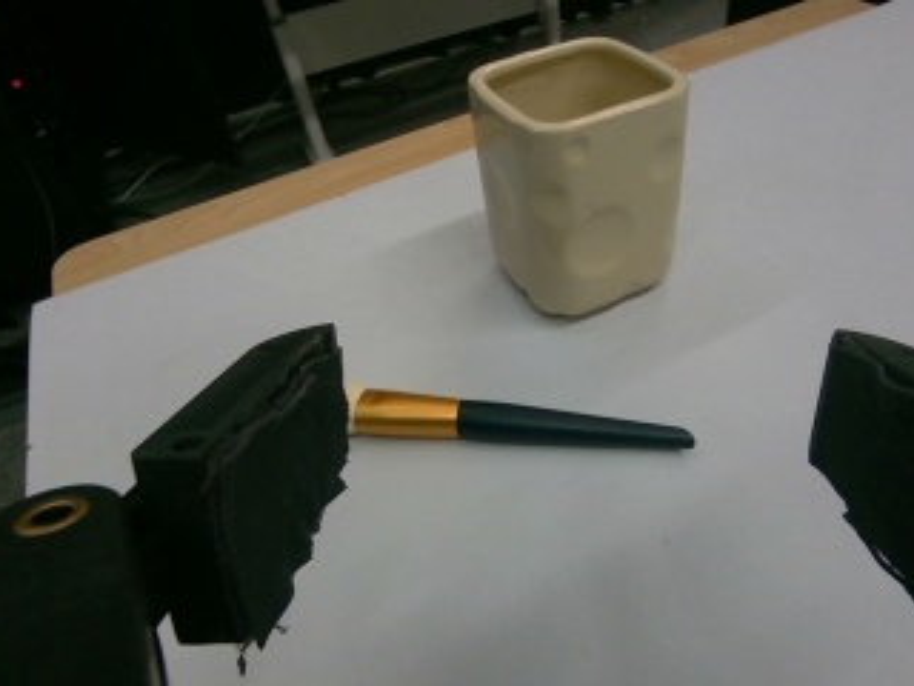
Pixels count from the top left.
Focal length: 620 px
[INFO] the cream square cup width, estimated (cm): 9.3
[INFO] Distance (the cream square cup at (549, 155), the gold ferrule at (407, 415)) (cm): 12.5
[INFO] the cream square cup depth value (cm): 25.0
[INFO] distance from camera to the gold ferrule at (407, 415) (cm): 26.9
